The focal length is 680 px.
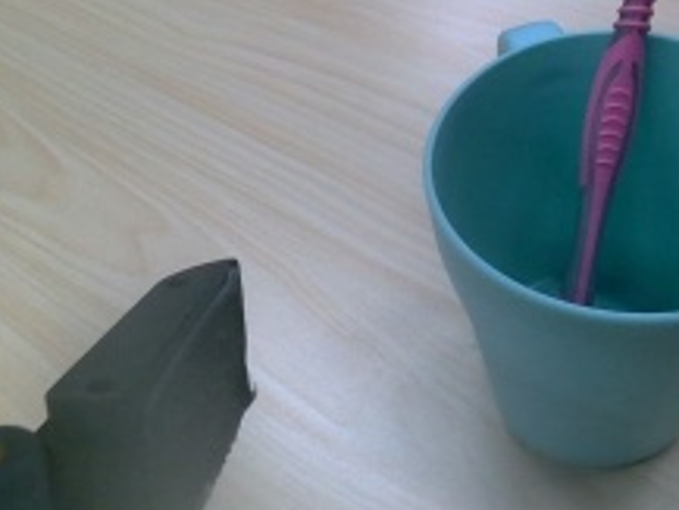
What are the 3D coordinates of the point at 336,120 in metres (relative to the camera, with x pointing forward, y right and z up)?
(0.325, 0.000, 0.064)

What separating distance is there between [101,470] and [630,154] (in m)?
0.167

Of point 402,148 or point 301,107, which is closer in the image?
point 402,148

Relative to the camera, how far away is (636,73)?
16.3 centimetres

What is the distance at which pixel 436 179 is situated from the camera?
0.153 meters

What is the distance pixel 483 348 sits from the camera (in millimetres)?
171

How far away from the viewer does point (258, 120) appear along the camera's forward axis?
0.337 meters

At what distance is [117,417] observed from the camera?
68 mm

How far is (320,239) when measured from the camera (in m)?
0.282

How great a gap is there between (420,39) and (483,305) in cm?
23.9

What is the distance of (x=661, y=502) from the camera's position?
7.51 inches

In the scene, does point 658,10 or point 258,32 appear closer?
point 658,10

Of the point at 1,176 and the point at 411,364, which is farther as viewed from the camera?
the point at 1,176

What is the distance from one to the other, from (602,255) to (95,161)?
24.3cm

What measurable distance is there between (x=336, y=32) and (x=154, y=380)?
1.067 ft

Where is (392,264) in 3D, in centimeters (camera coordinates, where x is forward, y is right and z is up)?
(26.6, 2.2, -0.4)

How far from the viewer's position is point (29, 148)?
360 millimetres

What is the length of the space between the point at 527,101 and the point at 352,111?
0.155 metres

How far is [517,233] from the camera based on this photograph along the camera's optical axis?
0.208 metres

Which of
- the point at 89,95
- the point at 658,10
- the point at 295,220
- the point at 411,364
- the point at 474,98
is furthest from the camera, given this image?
the point at 89,95

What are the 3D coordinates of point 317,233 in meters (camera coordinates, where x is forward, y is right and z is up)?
(0.284, -0.008, 0.009)

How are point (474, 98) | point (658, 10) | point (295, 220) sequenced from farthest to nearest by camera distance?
point (658, 10) → point (295, 220) → point (474, 98)

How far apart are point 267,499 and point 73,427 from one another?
163mm
